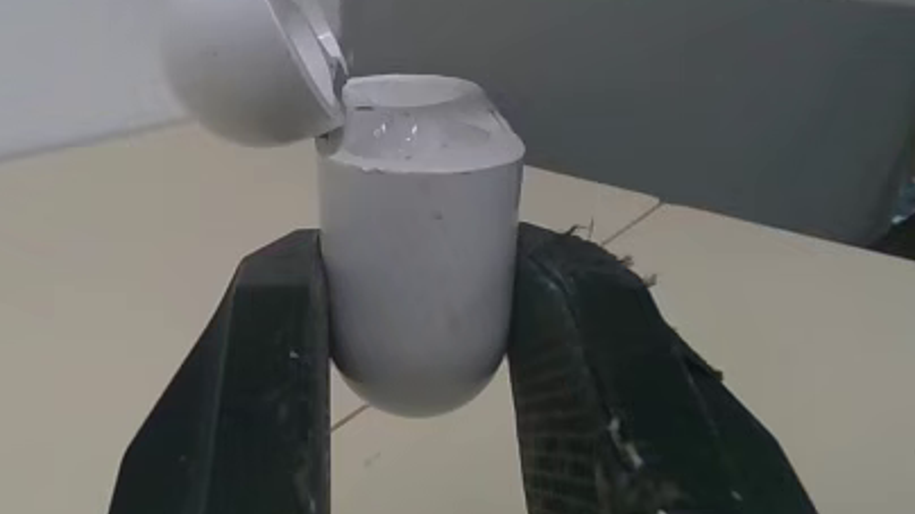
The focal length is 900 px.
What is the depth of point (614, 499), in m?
0.061
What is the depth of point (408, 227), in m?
0.081
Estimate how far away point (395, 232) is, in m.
0.082
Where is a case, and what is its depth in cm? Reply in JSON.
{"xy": [413, 247], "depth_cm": 8.1}
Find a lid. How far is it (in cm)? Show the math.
Position in the image: (250, 71)
Edge pixels: (172, 93), (319, 13)
Apparent span = sqrt((319 - 172)^2 + (93 - 13)^2) = 167 px
True span: about 1.6 cm
Distance = focal length * true span / apparent span = 900 * 1.6 / 167 = 8.6 cm
